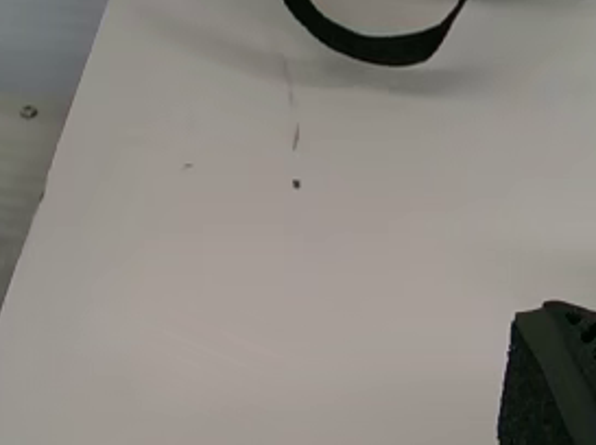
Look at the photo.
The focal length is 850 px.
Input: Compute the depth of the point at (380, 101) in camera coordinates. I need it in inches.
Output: 19.9 inches.
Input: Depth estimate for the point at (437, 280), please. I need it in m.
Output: 0.415 metres.
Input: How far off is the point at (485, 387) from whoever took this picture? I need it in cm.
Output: 37.5 centimetres.
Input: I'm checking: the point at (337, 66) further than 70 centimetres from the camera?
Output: No.
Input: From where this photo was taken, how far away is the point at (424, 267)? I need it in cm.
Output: 42.0 centimetres.
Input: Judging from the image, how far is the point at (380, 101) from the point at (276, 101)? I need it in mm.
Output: 62 millimetres.
